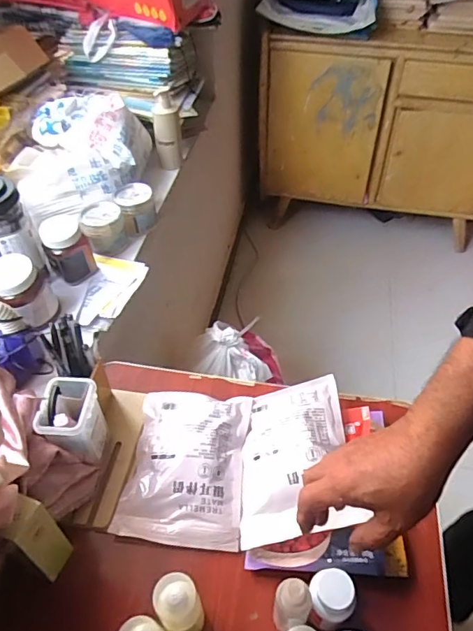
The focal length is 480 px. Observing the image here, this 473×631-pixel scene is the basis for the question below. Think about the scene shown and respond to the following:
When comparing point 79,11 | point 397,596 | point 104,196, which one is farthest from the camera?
point 79,11

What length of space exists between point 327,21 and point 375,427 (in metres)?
1.50

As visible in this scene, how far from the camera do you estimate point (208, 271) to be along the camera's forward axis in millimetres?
2169

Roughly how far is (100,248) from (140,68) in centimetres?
53.9

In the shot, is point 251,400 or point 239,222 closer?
point 251,400

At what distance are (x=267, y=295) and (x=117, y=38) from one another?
4.388 ft

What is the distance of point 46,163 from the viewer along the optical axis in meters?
1.01

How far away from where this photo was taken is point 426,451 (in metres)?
0.37

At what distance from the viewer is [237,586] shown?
58.1cm

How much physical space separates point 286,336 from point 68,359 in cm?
168.2

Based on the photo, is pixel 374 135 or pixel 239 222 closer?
pixel 374 135

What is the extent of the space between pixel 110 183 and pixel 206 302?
1.29 meters

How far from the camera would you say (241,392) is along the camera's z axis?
765 millimetres

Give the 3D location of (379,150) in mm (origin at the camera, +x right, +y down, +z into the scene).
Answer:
(568, -654, 1872)

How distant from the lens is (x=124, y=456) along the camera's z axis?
0.70 m

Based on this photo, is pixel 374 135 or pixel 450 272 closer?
pixel 374 135

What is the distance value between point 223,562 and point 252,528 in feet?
0.17

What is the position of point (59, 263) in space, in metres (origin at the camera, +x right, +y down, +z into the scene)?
(-0.317, -0.094, 0.856)

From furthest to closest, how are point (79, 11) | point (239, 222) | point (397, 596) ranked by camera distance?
point (239, 222), point (79, 11), point (397, 596)

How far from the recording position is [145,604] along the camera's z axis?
620mm

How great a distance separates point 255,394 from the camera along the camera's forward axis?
0.76 meters

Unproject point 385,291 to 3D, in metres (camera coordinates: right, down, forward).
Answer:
(0.708, -0.117, 2.250)

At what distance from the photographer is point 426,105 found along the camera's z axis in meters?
1.73
